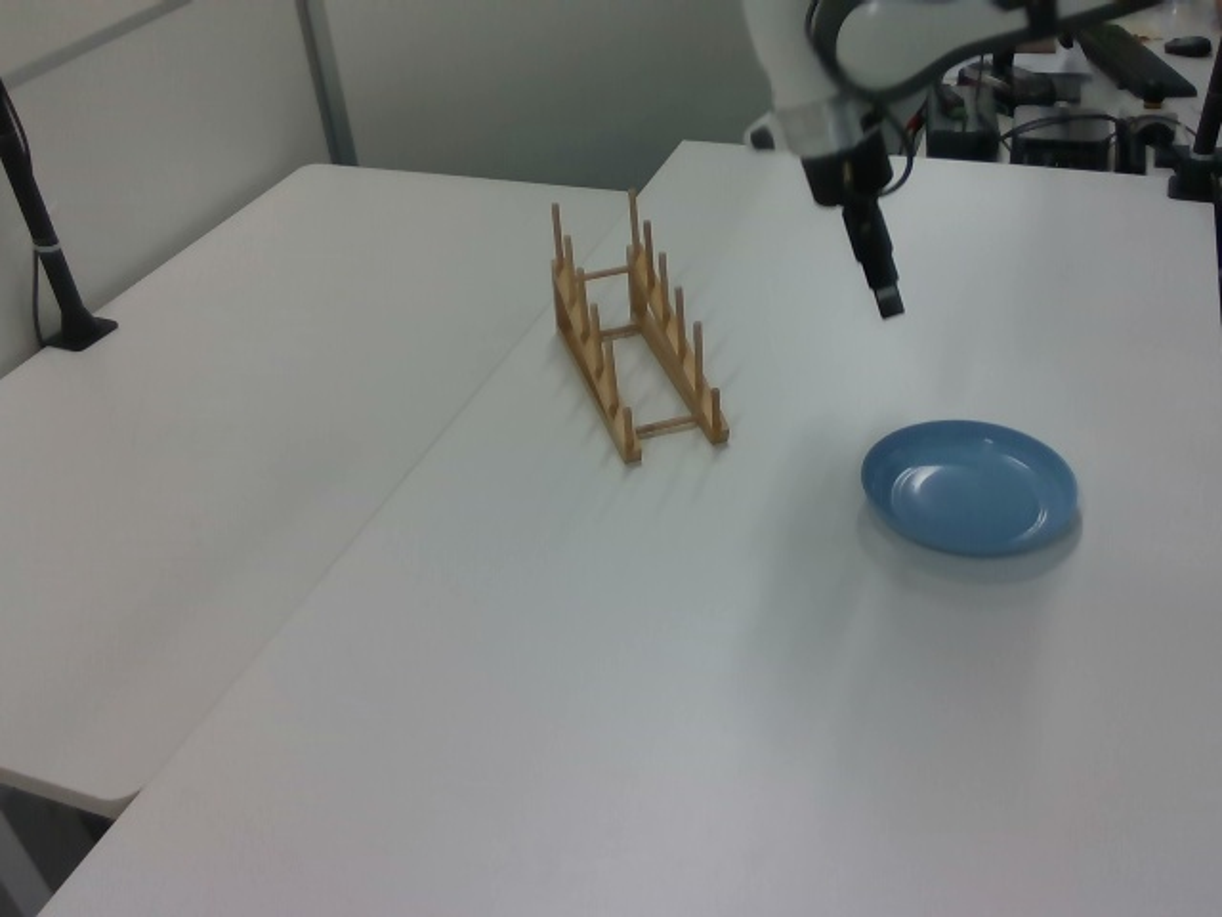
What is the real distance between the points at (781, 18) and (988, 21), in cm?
18.2
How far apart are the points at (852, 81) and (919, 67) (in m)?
0.050
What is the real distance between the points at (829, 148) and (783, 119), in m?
0.049
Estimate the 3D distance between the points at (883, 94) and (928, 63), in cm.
4.1
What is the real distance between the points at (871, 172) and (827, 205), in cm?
4.9
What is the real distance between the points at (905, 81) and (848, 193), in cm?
17.0
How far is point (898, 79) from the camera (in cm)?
87.3
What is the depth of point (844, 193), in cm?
103.9
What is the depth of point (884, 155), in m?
1.040
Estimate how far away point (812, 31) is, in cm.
95.8
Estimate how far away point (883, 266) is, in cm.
115.9
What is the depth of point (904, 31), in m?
0.849
